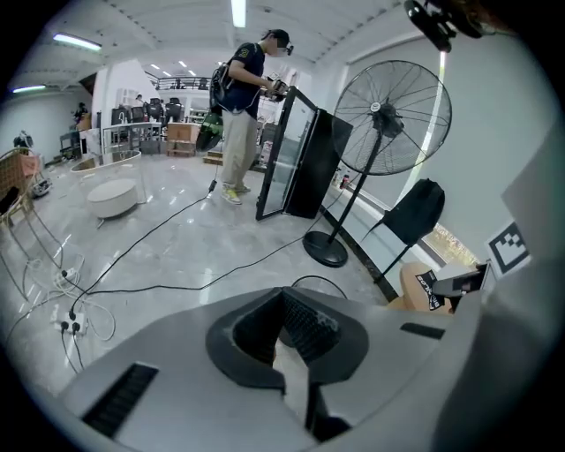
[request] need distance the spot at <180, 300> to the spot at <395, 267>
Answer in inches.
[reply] Approximately 51.4 in.
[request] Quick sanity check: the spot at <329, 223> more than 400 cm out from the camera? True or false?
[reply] False.
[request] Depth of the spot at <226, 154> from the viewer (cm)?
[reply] Roughly 111.3 cm.
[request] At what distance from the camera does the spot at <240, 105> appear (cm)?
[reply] The spot at <240, 105> sits about 85.1 cm away.
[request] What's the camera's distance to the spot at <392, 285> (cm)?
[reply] It's 75.8 cm away.
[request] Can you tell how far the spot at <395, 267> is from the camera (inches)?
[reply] Roughly 30.1 in.
